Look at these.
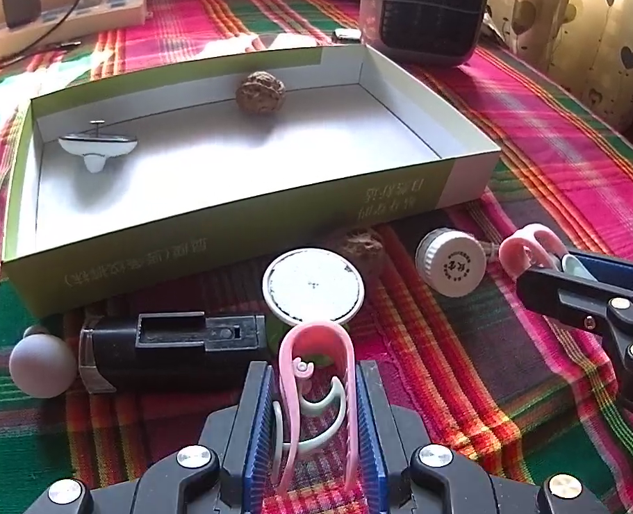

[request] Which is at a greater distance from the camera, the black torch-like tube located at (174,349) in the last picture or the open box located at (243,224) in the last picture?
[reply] the open box
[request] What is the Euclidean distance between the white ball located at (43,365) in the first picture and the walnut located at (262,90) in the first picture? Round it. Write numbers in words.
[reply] twenty centimetres
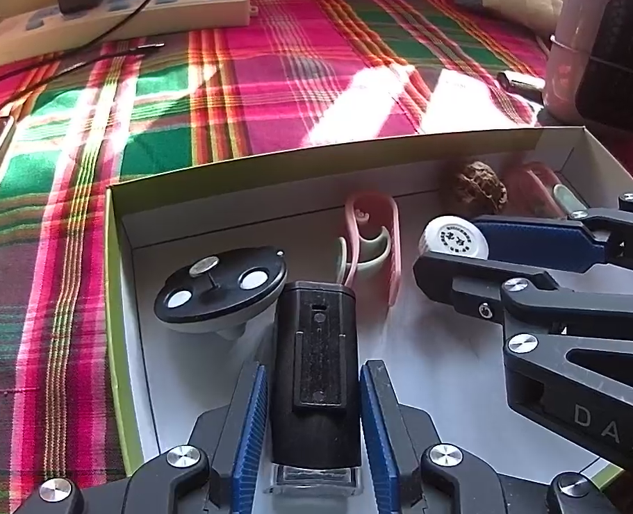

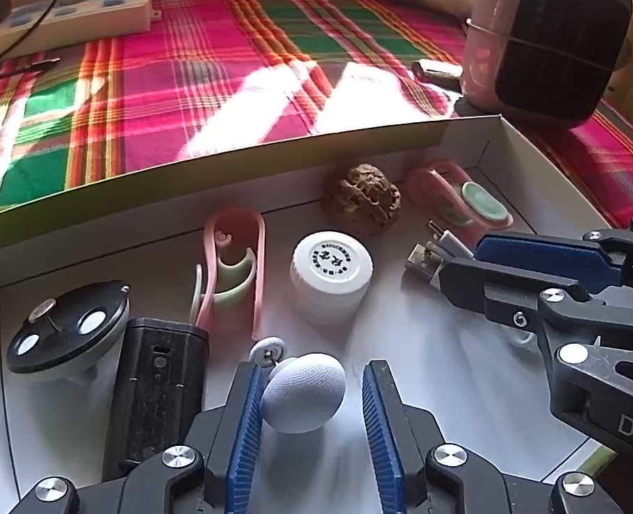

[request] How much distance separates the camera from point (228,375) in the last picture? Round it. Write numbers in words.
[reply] thirteen centimetres
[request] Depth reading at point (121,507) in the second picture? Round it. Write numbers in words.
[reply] six centimetres
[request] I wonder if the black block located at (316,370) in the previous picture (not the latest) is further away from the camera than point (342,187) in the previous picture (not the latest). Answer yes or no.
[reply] no
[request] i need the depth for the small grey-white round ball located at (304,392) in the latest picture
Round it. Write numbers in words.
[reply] eleven centimetres
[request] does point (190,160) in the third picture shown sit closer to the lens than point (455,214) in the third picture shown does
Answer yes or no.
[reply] yes
